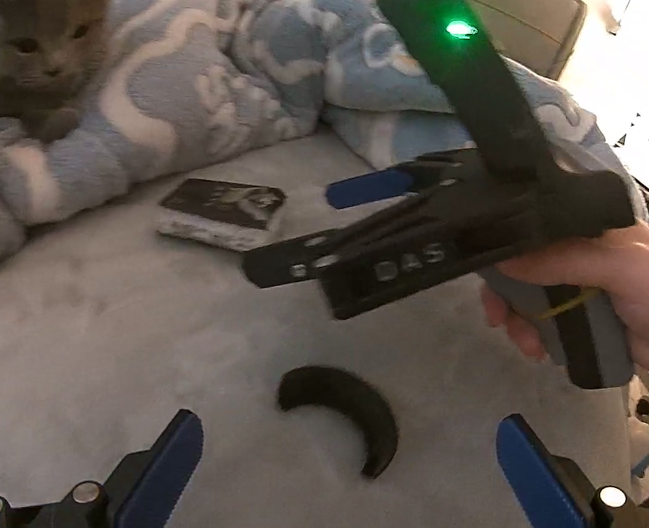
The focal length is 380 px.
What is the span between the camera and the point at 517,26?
4.084 feet

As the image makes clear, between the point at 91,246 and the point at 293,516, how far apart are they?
0.595 ft

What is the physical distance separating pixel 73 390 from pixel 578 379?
23.5 cm

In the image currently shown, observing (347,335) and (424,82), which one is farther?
(424,82)

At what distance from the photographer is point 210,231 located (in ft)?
0.69

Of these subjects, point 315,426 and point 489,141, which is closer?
point 489,141

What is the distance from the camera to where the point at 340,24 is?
281 millimetres

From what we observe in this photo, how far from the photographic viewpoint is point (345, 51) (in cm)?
29.8

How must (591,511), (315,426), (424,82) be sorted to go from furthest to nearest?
(424,82), (315,426), (591,511)

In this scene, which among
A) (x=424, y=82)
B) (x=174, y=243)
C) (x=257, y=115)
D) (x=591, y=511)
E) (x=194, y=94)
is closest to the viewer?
(x=591, y=511)

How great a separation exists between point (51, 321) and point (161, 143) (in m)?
0.13

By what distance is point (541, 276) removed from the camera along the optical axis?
12.7 cm

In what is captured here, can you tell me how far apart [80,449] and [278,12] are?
378 mm

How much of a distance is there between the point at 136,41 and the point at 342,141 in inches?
9.31

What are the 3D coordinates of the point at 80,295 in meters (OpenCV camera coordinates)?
(-0.125, 0.012, 0.163)

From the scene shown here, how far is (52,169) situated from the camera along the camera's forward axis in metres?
0.17

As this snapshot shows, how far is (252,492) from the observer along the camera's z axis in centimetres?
11.0

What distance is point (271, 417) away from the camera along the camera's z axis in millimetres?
137

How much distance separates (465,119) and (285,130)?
27.0cm

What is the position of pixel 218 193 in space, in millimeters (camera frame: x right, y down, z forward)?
(-67, -45, 229)

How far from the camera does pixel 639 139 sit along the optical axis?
1238 millimetres

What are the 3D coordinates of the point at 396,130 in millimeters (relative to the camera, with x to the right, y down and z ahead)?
(64, -124, 330)

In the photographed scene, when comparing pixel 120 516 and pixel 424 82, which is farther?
pixel 424 82
